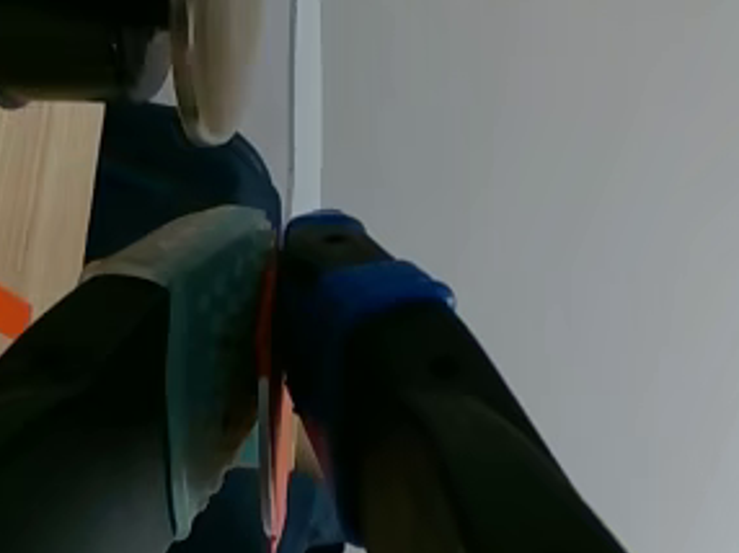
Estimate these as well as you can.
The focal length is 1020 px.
the depth at the point at (226, 505)?

Somewhere near 22.3 inches.

Not the pixel distance, the real one: how far is the point at (541, 357) from the point at (45, 208)?

I get 26.0 inches.

the depth at the point at (541, 357)?

Roughly 41.1 inches.

Depth of the point at (494, 288) from the viewer?

Roughly 39.4 inches from the viewpoint.

Does the point at (220, 63) lie beyond 10 inches of the camera?

no

For my depth test, please say which of the point at (660, 251) and the point at (45, 208) is the farther object.

It would be the point at (660, 251).

distance from the point at (220, 63) to the point at (691, 40)?

30.9 inches

Please report the distance between the lens and the point at (691, 40).

I'd say 33.8 inches.

